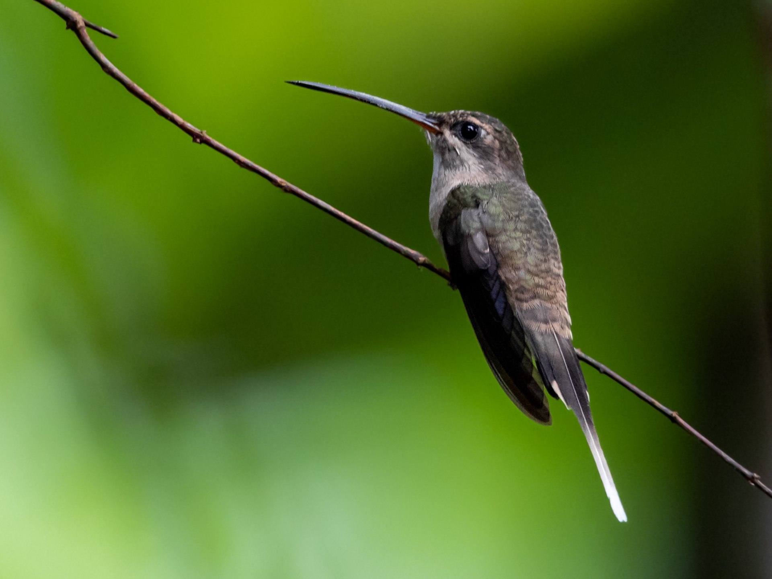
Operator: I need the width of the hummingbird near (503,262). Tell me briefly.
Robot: Looks like 0.026 meters.
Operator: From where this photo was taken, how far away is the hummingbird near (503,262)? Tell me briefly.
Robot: About 0.232 meters.
